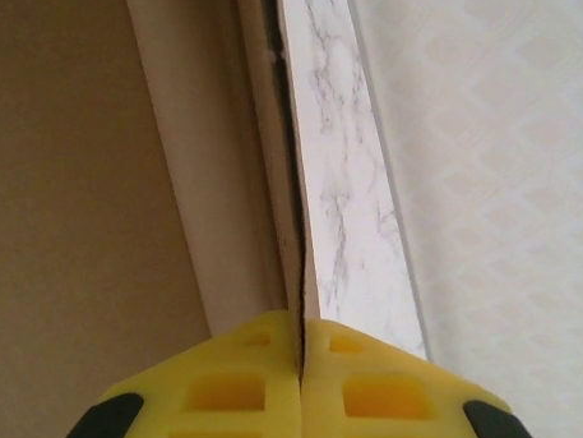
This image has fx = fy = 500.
Can you tell how far the thin cardboard panel @ (21, 139) is from the camera? [inches] Digits only.
8
Depth to the spot at (526, 207), please. [inches] Digits only.
16
Give the depth of the spot at (324, 346) relative to the camera. [inches] Digits only.
3
Looking at this photo, what's the depth of the spot at (450, 193)? [inches] Digits only.
18
